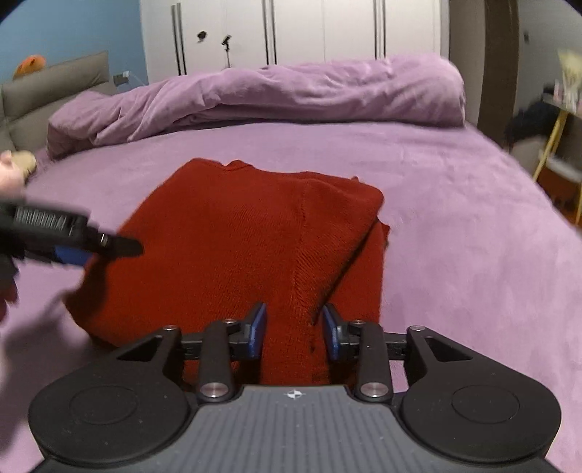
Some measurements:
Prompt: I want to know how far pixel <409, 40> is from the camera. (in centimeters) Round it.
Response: Around 137 centimeters.

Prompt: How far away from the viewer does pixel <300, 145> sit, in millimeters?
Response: Close to 499 millimeters.

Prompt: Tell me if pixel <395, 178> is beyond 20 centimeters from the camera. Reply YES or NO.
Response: YES.

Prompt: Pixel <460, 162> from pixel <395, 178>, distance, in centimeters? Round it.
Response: Close to 17 centimeters.

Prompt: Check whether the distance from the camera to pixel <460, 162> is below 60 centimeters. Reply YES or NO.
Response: YES.

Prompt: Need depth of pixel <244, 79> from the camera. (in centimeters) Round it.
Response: I'd say 64 centimeters.

